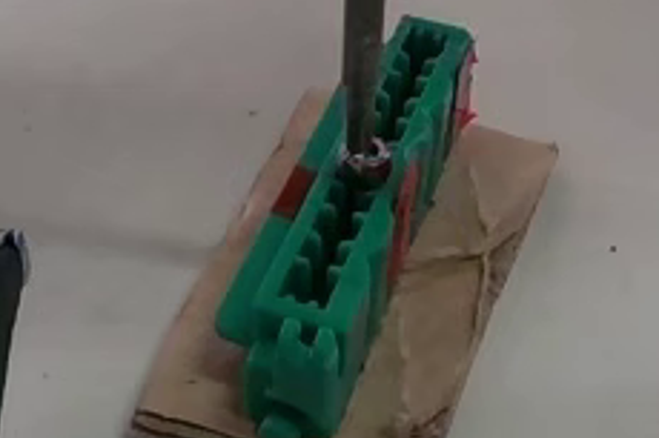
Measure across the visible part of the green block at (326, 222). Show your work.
Real span ≈ 1.2 cm
Endpoints: (280, 203), (402, 253)
Apparent span = √((402 - 280)² + (253 - 203)²) = 132 px
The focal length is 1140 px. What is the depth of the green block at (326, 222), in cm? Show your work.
Distance = focal length × real span / apparent span = 1140 × 1.2 / 132 = 10.4 cm
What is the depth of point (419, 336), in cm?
10.6
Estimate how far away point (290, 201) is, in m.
0.105
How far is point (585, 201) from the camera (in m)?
0.119
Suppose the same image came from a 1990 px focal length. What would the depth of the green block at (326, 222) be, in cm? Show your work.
Distance = focal length × real span / apparent span = 1990 × 1.2 / 132 = 18.1 cm
